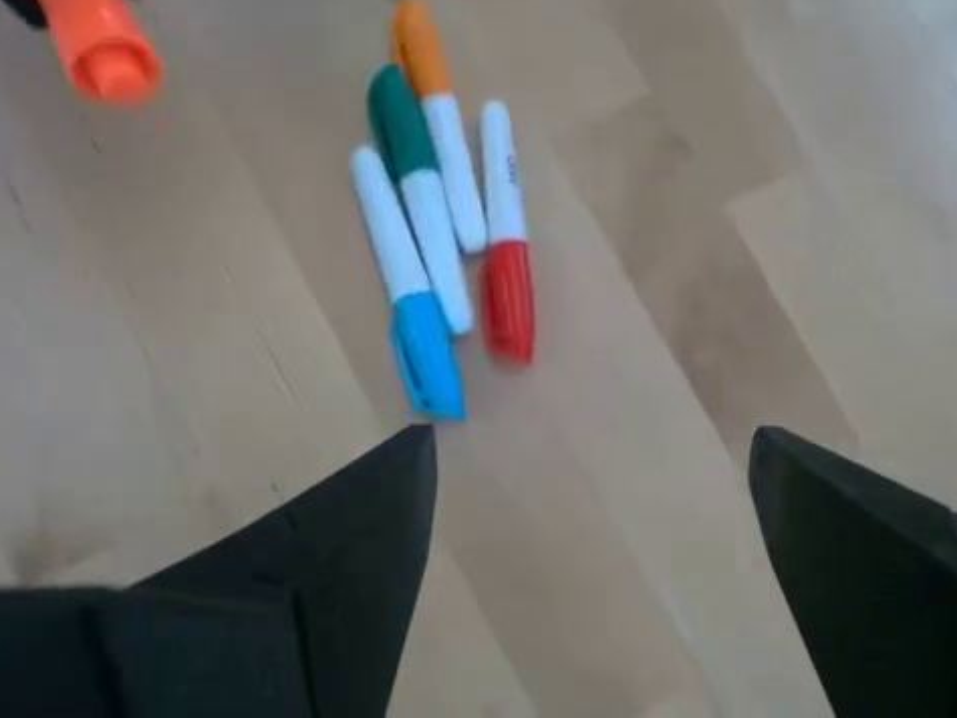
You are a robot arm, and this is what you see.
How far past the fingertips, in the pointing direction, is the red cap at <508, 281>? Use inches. It's 3.8 in.
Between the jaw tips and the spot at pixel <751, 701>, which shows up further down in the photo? In the photo, the spot at pixel <751, 701> appears further down.
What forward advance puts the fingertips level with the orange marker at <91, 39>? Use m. 0.046 m along the approach axis.
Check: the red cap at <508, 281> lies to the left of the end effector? yes
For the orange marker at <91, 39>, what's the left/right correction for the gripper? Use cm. Should be 9.9 cm left.
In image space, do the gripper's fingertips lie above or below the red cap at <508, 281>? In the photo, the gripper's fingertips are below the red cap at <508, 281>.
